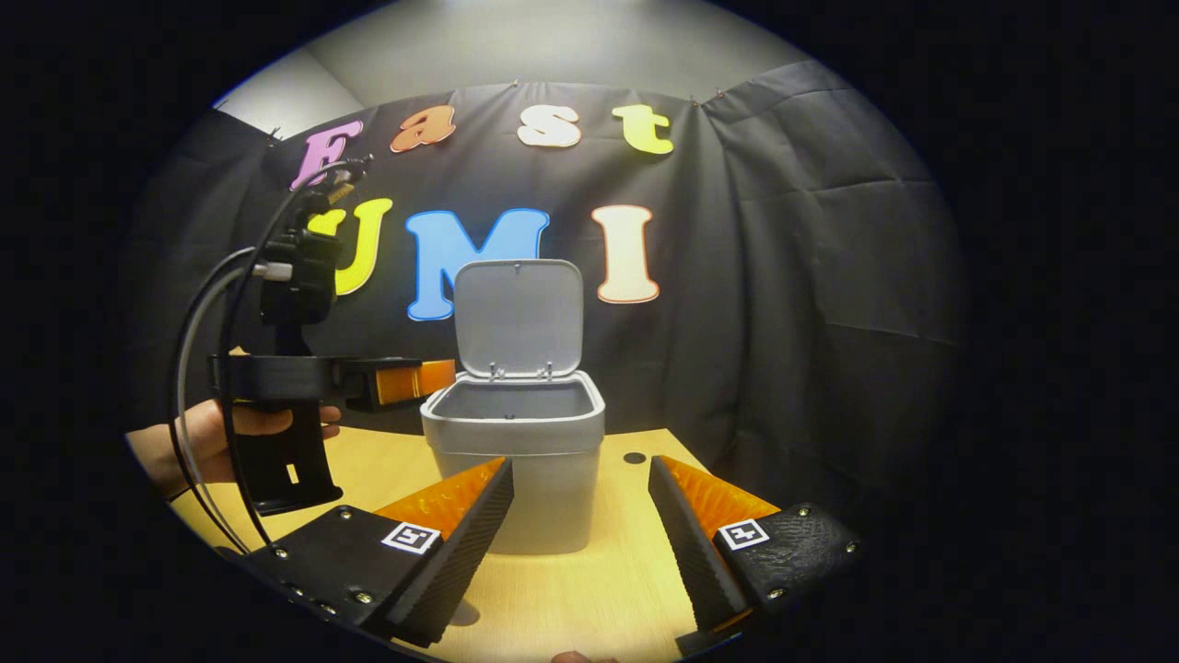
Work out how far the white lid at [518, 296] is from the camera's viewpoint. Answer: 42.0 cm
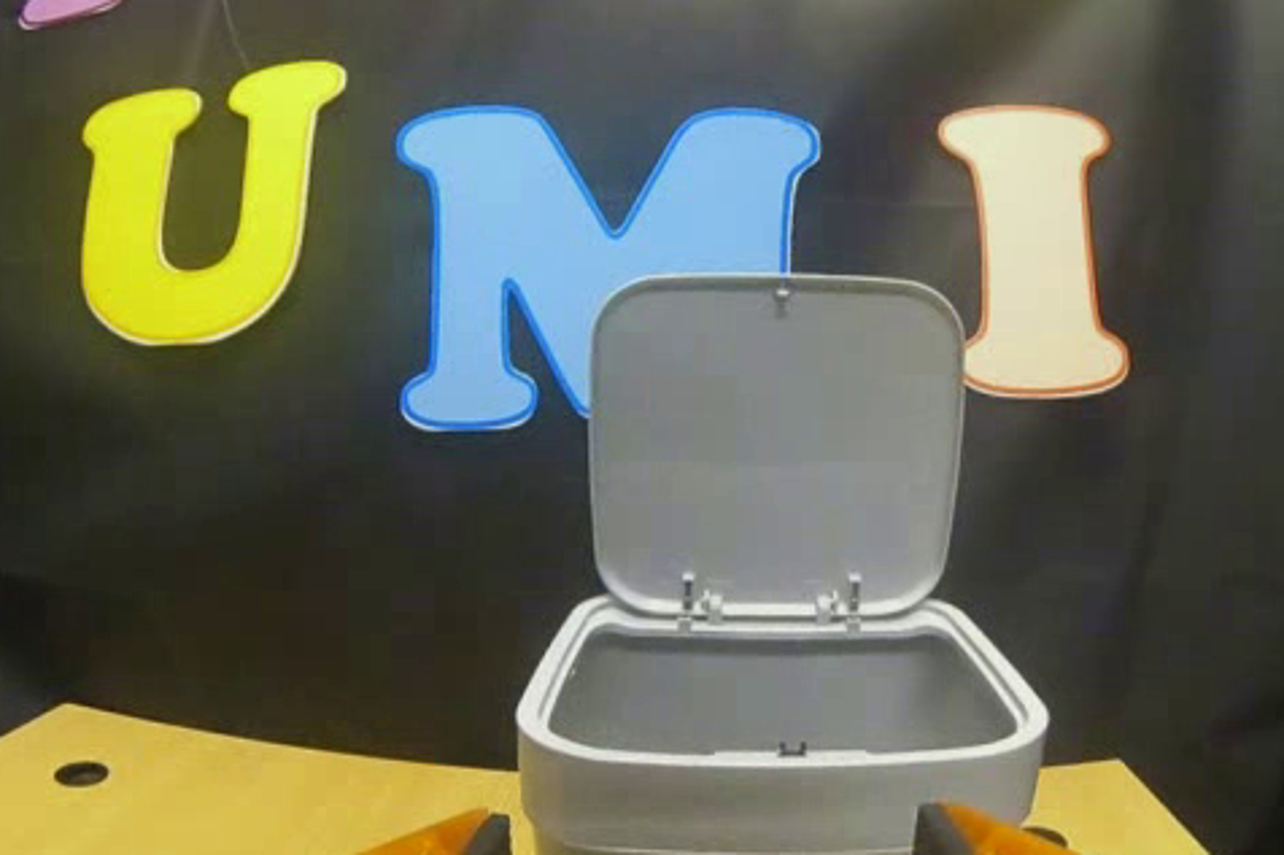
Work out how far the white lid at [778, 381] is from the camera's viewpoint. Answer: 43.0 cm
